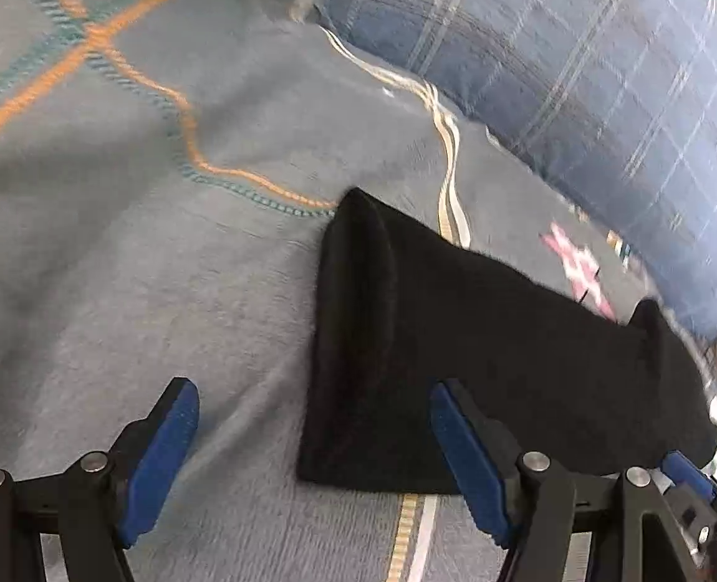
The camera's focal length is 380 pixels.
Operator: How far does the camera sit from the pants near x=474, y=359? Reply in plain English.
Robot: About 16.4 centimetres from the camera.
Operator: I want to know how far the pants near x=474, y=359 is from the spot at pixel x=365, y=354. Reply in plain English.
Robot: Looks like 5.9 centimetres.
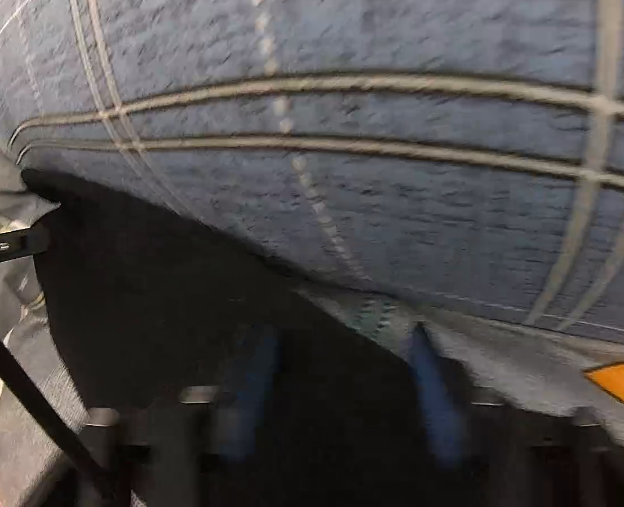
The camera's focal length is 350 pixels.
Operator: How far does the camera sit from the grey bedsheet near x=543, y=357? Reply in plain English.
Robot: About 11.5 centimetres from the camera.
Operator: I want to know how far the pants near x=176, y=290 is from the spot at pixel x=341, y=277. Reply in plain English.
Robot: Looks like 7.8 centimetres.
